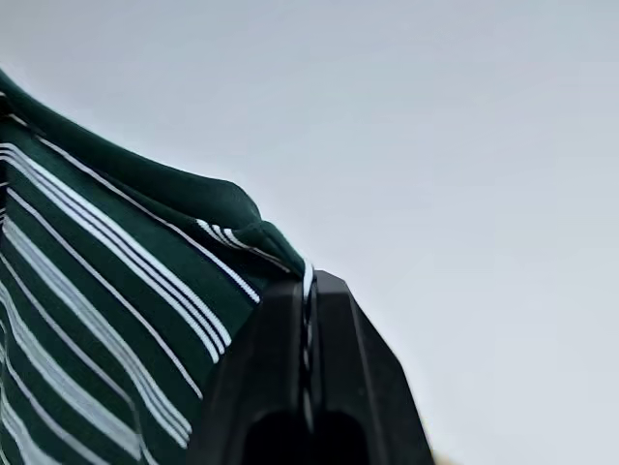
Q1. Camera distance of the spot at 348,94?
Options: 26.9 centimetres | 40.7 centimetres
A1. 40.7 centimetres

